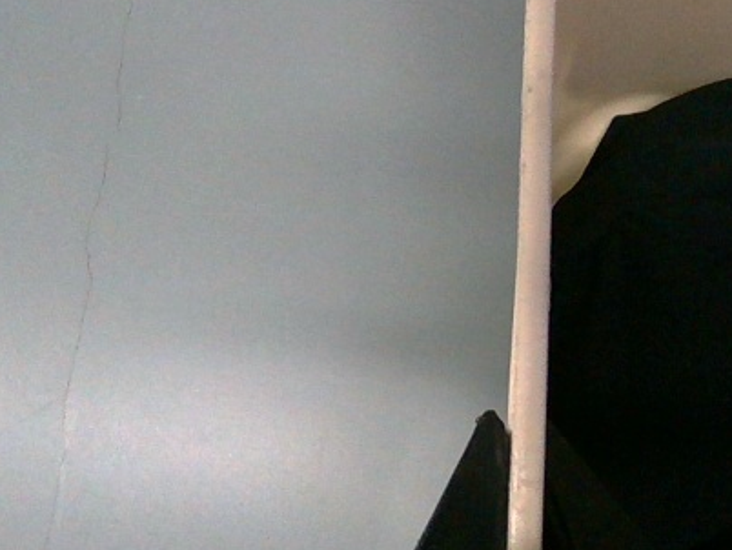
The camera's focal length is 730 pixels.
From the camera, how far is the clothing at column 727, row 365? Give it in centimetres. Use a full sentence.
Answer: From where the picture was taken, the clothing at column 727, row 365 is about 23.7 cm away.
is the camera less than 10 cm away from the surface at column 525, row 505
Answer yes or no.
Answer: yes
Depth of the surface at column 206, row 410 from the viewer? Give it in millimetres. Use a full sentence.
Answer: The surface at column 206, row 410 is at a depth of 334 mm.
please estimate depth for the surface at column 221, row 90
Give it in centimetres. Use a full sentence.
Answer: In this image, the depth of the surface at column 221, row 90 is roughly 35.5 cm.
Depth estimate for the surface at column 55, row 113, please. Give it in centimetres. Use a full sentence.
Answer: Measured from the camera, the surface at column 55, row 113 is 37.1 cm away.
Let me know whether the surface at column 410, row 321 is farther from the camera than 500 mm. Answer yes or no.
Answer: no
